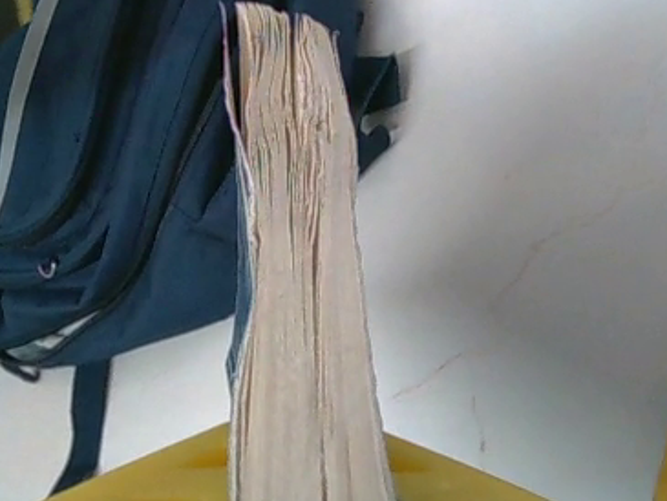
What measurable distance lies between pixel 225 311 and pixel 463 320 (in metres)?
0.128

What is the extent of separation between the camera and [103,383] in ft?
1.404

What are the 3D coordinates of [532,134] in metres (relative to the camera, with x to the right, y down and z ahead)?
(0.080, -0.047, 0.293)

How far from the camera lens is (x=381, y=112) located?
13.93 inches

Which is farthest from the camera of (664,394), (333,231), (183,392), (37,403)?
(37,403)

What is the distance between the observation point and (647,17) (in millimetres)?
275

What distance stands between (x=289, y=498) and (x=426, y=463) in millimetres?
24

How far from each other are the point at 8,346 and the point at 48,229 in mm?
130

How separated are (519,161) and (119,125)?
188 millimetres

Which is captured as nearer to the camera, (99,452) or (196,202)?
(196,202)

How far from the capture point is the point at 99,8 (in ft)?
1.198

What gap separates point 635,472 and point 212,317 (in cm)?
20.4

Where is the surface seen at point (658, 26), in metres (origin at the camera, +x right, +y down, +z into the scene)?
(0.122, -0.085, 0.271)

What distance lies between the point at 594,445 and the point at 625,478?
1.3 cm

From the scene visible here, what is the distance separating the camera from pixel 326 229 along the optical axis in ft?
0.258

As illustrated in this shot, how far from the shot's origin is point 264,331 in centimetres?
7.1

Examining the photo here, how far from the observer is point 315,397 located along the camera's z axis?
0.224 feet

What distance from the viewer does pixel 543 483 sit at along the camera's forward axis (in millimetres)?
247

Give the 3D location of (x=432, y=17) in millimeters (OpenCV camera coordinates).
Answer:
(49, -115, 351)

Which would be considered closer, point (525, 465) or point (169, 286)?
point (525, 465)

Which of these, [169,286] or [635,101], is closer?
[635,101]

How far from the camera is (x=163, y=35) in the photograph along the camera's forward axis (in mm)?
340

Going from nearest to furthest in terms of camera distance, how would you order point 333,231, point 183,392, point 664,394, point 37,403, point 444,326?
point 333,231 < point 664,394 < point 444,326 < point 183,392 < point 37,403
